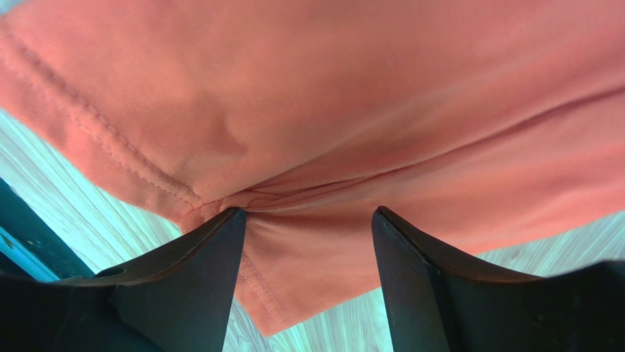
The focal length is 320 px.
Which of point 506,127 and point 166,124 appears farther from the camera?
point 506,127

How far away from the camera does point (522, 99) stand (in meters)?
0.14

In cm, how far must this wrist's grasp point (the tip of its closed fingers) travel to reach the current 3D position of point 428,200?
6.8

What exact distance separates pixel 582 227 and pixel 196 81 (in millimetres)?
257

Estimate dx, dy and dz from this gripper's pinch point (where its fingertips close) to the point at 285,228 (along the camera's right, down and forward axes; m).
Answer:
(-0.011, 0.010, 0.012)

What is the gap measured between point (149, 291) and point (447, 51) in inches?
4.86

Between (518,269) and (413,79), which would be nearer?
(413,79)

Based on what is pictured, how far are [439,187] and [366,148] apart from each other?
5.0cm

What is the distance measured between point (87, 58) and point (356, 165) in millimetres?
110

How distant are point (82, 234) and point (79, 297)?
127 millimetres

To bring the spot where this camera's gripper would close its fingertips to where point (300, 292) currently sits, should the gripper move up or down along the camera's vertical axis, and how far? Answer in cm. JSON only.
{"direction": "down", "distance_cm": 5.8}

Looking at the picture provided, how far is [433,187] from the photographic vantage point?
16.2 cm

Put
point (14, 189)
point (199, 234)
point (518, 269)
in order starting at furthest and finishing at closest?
1. point (518, 269)
2. point (14, 189)
3. point (199, 234)

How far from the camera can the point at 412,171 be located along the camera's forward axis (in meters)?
0.15

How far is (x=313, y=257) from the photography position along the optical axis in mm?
181

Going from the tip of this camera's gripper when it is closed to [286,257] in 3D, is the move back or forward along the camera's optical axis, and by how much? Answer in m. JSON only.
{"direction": "forward", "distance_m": 0.028}

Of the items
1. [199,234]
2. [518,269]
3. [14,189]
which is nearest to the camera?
[199,234]

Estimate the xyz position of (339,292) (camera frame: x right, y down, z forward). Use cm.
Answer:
(2.1, 7.8, 20.9)

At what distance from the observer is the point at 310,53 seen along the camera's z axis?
0.370 ft

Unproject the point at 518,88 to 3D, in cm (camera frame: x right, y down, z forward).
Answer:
(9.1, -3.7, 13.5)

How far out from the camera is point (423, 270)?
81 mm

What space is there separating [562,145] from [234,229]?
0.17 meters

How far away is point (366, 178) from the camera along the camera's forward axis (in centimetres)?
15.2

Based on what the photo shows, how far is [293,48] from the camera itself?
4.37 inches

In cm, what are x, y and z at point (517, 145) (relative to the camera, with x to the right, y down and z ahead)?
(10.4, -1.4, 15.4)

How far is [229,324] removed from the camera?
0.735 ft

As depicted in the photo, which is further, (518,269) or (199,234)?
(518,269)
